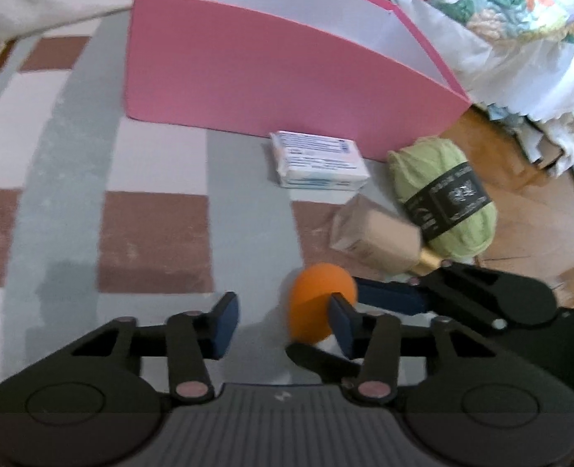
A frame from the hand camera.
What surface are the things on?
A striped grey, white and brown surface.
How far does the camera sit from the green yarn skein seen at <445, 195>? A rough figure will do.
23 centimeters
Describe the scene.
A black gripper is around an orange, rounded object on a striped surface in grey, white and brown. Beyond it are a small white packet, a beige object with a gold end, and a green item with a dark band. An open pink box with a white inside is at the top, and patterned fabric is in the upper right corner.
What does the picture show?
A black robot gripper is at an orange object, with several small items and an open pink box nearby.
